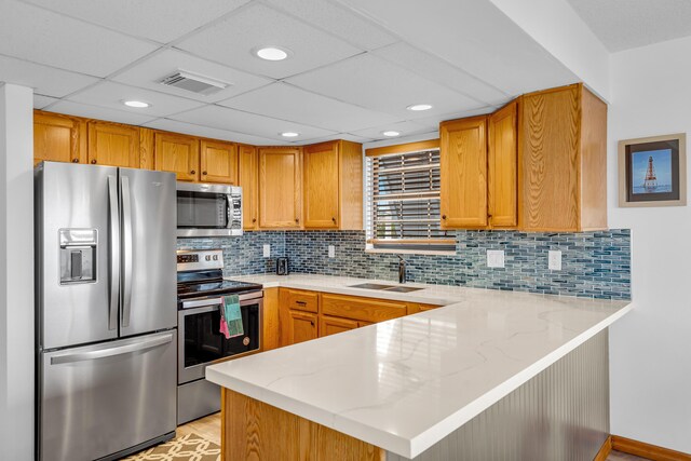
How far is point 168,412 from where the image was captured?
2.98 meters

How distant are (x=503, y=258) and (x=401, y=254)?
36.4 inches

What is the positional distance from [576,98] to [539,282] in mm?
1235

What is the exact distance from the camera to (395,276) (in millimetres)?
3980

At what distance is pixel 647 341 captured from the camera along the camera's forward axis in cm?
266

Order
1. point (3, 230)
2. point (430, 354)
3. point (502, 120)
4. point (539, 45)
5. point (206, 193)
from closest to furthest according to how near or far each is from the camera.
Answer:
point (430, 354) < point (539, 45) < point (3, 230) < point (502, 120) < point (206, 193)

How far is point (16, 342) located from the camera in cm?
241

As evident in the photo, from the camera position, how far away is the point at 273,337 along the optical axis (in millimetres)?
3910

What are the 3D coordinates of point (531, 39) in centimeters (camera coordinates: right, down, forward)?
(75, -77, 185)

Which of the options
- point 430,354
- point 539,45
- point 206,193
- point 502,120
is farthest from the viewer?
point 206,193

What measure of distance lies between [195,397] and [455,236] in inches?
89.3

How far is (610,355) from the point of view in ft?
9.19

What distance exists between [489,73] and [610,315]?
1362mm

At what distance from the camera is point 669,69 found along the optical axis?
8.43 feet

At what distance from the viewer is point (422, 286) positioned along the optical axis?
3627 mm

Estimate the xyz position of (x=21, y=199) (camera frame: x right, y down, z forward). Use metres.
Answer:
(-1.74, -0.17, 2.46)

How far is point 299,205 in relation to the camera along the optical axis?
4.26m

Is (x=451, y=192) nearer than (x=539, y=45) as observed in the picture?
No

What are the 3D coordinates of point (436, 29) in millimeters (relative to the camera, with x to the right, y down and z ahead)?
(350, -771, 1764)

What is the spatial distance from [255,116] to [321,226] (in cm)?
130

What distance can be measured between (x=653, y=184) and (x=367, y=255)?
2.27 meters

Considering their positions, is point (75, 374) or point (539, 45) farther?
point (75, 374)

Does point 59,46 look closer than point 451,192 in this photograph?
Yes
